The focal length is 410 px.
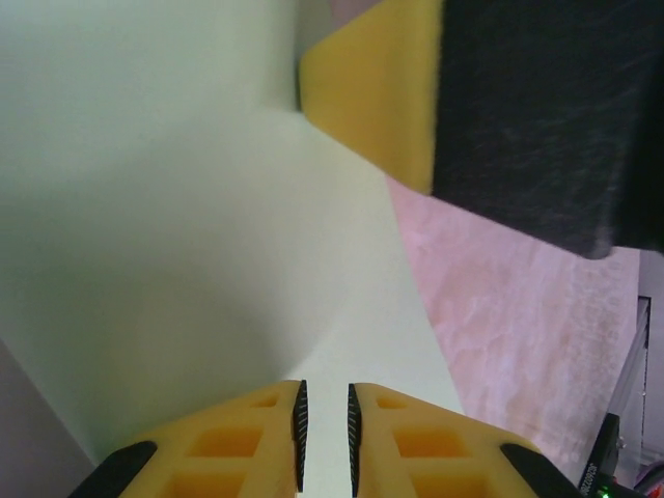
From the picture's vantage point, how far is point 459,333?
167mm

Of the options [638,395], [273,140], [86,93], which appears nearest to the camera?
[86,93]

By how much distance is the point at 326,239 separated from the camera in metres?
0.108

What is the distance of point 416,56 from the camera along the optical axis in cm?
6.3

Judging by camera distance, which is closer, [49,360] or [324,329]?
[49,360]

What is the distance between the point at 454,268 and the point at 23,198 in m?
0.138

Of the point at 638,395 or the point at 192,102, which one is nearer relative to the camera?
the point at 192,102

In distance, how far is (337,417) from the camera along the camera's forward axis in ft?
0.392

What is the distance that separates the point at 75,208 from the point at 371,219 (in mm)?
77

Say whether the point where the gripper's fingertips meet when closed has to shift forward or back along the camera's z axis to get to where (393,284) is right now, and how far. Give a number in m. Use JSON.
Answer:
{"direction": "forward", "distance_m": 0.038}

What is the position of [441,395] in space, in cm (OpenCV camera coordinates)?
(4.7, 5.7, 16.3)

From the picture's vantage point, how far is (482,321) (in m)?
0.183

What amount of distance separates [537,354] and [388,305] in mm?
161

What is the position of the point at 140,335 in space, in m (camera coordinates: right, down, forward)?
(-0.035, 0.016, 0.077)

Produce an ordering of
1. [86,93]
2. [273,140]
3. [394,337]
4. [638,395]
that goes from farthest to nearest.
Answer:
[638,395], [394,337], [273,140], [86,93]

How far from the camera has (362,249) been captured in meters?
0.119

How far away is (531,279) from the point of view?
221 mm

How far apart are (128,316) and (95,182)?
0.081ft

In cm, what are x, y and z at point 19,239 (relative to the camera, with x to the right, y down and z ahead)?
(-4.7, -0.2, 6.2)

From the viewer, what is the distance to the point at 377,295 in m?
0.126

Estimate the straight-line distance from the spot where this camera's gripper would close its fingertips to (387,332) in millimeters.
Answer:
44

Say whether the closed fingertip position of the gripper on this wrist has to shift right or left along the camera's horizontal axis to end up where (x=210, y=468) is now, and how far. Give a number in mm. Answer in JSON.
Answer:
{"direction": "left", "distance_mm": 17}

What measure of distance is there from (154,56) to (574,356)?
33.6cm

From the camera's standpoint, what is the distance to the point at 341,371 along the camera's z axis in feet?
0.388

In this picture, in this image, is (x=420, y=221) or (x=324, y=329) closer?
(x=324, y=329)

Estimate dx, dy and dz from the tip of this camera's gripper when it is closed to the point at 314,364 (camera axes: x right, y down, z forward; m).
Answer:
(-0.004, -0.004, 0.017)

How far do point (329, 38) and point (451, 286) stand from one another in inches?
4.25
